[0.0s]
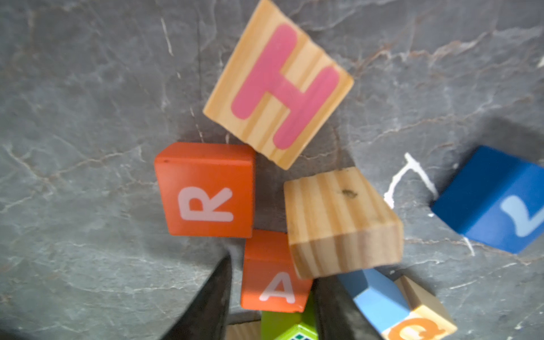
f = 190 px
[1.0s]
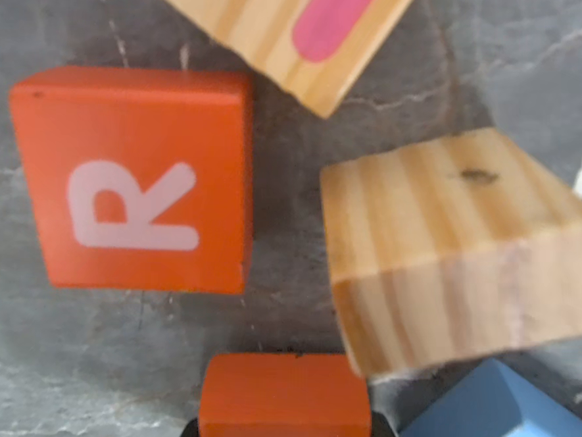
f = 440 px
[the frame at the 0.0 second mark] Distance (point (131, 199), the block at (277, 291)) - 2.8 in.
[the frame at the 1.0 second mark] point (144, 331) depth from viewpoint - 3.6 in.
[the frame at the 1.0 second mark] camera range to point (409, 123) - 2.8 in.
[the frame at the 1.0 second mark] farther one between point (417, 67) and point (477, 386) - Point (477, 386).
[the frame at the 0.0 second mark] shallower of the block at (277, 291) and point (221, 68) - Point (221, 68).
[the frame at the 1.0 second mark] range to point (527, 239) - 1.8 in.
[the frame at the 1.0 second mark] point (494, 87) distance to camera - 2.7 in.
